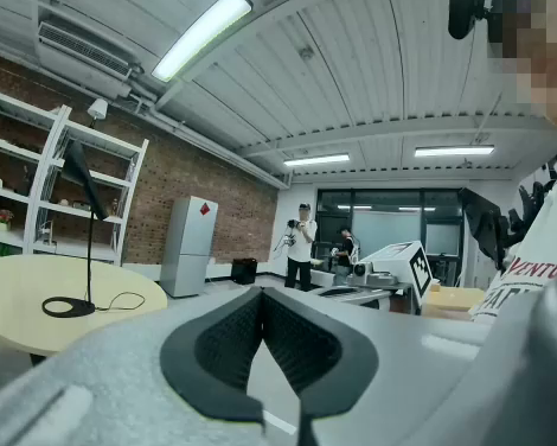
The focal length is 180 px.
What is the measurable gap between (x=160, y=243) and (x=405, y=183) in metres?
5.224

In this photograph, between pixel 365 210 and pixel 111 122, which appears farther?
pixel 365 210

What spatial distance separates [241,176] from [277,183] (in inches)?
40.74

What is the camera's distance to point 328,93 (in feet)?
5.844

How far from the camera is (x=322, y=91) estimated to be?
1776 millimetres

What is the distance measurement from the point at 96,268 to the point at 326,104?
2829 millimetres

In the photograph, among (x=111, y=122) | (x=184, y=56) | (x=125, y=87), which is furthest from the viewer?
(x=111, y=122)

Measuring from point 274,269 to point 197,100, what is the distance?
450.3 centimetres

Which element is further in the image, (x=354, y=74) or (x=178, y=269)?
(x=178, y=269)

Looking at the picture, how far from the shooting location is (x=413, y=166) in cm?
324.2

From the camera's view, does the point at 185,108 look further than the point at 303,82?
Yes

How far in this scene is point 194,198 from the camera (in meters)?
2.357

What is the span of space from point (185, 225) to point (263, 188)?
2.750 metres

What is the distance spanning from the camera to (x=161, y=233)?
2.526 meters

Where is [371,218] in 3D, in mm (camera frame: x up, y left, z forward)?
(71, -2300, 4234)

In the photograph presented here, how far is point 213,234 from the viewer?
3.449m

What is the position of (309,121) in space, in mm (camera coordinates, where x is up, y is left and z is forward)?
(1493, -497, 2403)

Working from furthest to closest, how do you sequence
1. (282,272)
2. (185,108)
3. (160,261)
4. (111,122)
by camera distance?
(282,272) → (160,261) → (185,108) → (111,122)

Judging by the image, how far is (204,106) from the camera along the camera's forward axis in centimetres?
218.6

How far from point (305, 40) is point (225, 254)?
12.471ft

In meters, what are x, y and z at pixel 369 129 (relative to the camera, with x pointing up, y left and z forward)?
(1.277, -1.313, 2.217)

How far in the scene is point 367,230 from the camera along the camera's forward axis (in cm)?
424.9

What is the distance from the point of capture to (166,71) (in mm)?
1122
